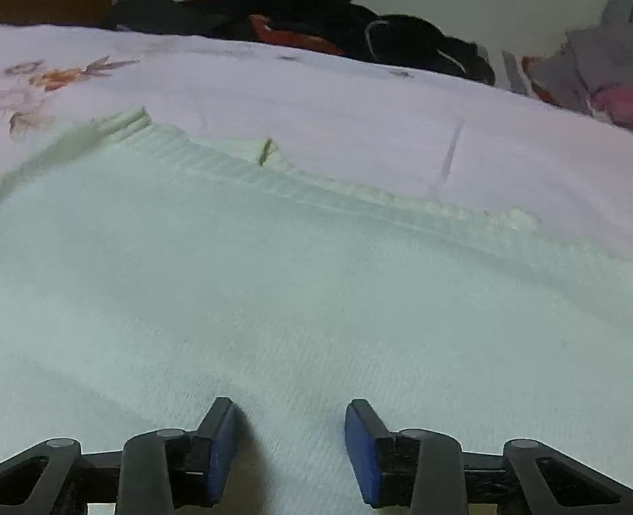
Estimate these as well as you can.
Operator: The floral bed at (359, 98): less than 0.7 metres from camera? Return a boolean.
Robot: True
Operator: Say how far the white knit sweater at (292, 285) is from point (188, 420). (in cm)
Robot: 8 centimetres.
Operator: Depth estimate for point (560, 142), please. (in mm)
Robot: 360 millimetres.
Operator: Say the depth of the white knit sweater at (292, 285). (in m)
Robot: 0.21 metres.
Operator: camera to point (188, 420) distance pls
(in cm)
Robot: 16 centimetres.
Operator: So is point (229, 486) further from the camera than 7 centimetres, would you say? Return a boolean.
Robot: True
